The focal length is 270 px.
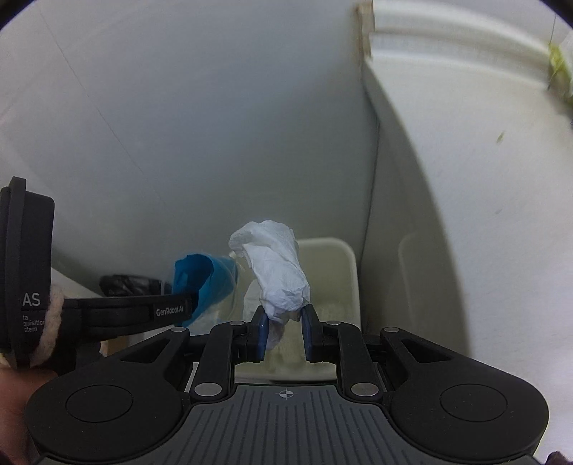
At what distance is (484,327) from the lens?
0.239 feet

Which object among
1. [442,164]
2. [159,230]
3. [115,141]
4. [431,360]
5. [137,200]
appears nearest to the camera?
[431,360]

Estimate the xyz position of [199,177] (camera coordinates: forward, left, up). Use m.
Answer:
(0.339, 0.120, 0.097)

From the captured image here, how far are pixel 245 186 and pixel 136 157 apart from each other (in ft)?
0.512

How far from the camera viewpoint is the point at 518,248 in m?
0.081

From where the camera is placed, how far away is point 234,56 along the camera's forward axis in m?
0.196

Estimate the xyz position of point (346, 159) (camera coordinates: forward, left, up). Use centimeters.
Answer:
(31.6, -7.2, 11.1)

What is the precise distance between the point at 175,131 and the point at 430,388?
0.320 meters

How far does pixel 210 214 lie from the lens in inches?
16.15

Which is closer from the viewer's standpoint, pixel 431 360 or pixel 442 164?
pixel 431 360

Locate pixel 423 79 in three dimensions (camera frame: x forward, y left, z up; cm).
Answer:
(14.4, -9.6, 12.0)

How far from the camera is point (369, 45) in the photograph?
175 millimetres

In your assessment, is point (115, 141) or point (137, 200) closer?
point (115, 141)

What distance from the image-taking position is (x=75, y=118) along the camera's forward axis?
222 millimetres

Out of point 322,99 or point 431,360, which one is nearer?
point 431,360

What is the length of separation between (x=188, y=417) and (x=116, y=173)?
379 millimetres

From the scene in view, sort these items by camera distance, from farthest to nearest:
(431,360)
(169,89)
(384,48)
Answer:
(169,89) → (384,48) → (431,360)

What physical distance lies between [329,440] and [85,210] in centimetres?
52.2

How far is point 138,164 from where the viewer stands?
308 mm

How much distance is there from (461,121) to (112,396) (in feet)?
0.636

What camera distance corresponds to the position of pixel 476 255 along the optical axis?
0.276 feet

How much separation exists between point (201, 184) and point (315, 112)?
18.6 cm

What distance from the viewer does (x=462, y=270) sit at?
0.086 metres
